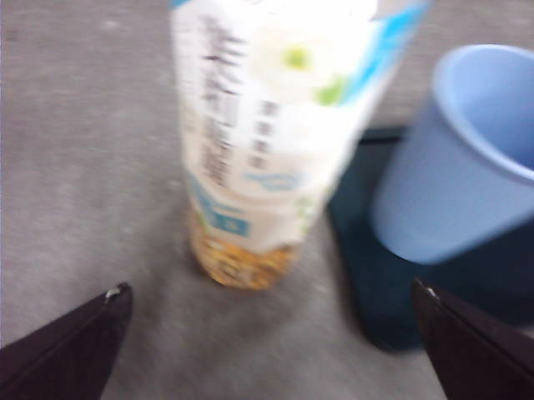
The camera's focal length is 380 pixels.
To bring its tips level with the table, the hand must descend 9.7cm.
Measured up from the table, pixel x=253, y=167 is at 11.4cm.
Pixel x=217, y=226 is 6.4cm above the table.
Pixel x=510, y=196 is 9.7cm above the table.
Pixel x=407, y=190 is 6.2cm above the table.
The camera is 21.6cm above the table.
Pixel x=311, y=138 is 13.0cm above the table.
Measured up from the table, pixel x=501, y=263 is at 0.0cm.
